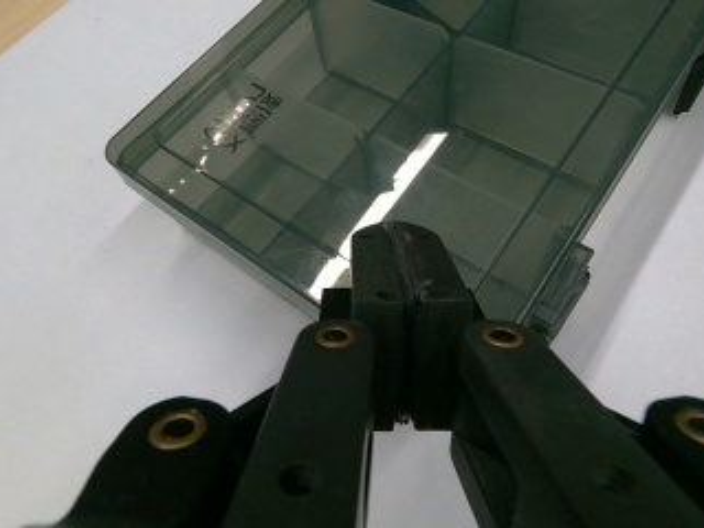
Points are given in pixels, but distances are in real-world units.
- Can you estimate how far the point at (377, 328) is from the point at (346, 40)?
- 14.9 centimetres
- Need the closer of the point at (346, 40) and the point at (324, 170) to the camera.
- The point at (324, 170)
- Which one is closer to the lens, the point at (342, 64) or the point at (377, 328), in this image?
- The point at (377, 328)
